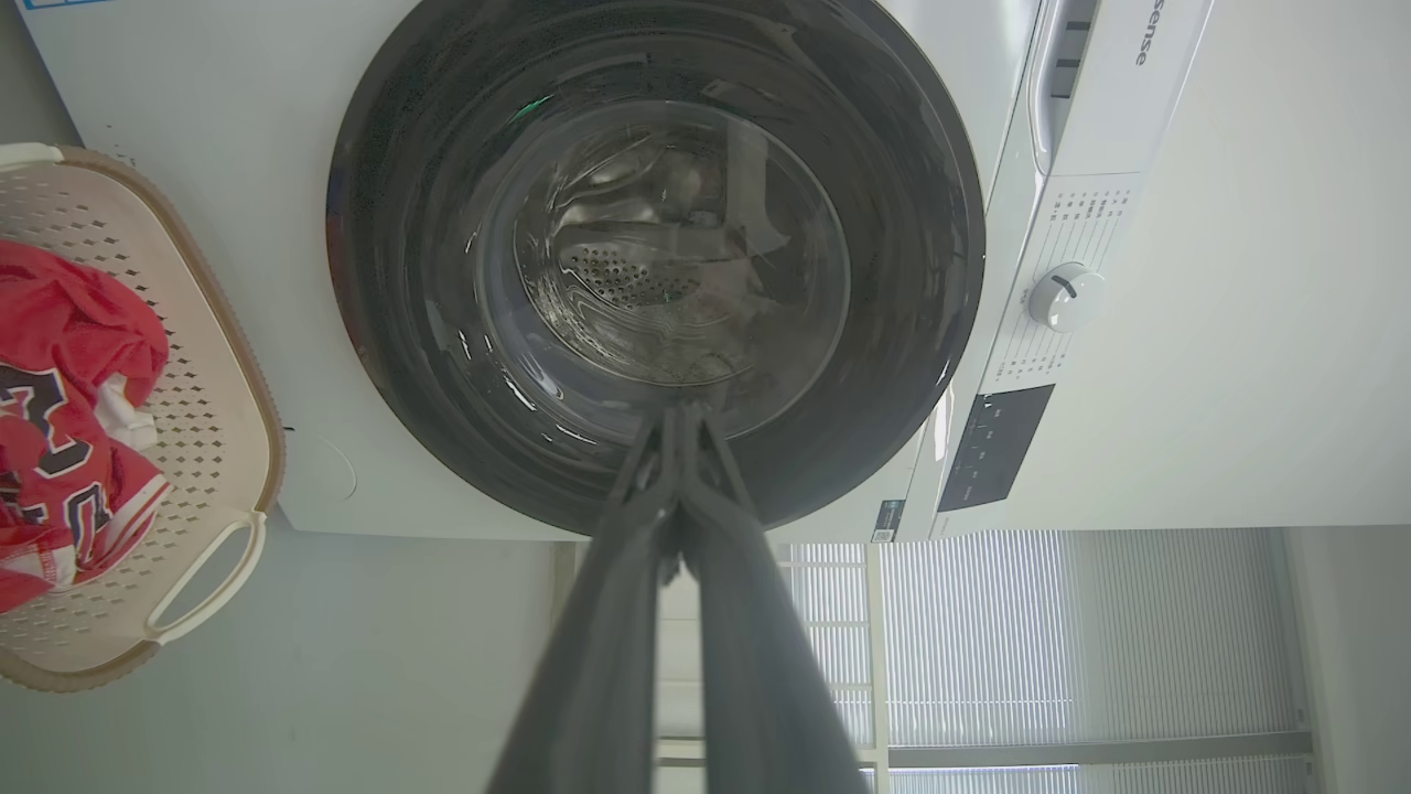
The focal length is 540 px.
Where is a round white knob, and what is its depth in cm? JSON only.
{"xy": [1070, 293], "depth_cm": 44.1}
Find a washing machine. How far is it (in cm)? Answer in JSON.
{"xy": [566, 213], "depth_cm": 45.9}
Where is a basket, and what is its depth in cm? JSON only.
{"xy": [105, 224], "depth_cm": 35.1}
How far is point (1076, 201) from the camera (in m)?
0.405
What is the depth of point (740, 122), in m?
0.383
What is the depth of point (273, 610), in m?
0.630
